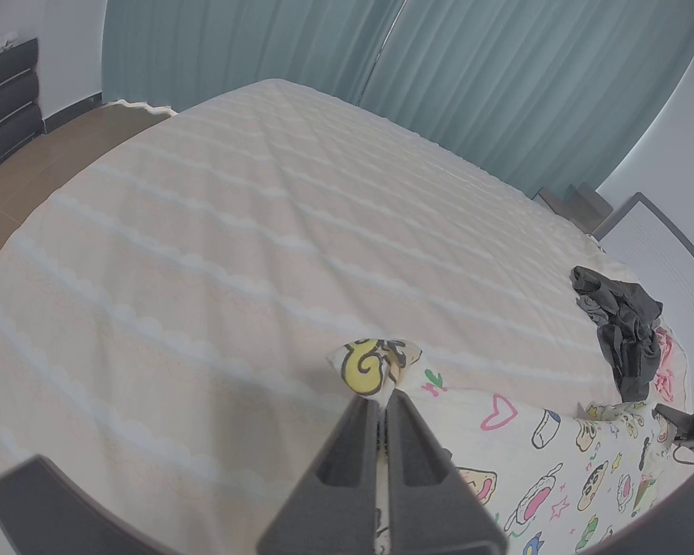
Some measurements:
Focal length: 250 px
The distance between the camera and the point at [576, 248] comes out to 74.8 cm.
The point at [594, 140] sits 91.2 cm from the camera.
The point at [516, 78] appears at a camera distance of 80.2 cm.
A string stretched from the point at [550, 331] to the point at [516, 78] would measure 123.5 cm.
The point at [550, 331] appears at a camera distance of 35.6 cm.
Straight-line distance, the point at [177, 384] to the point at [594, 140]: 199.0 cm.
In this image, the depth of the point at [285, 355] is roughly 20.3 cm.
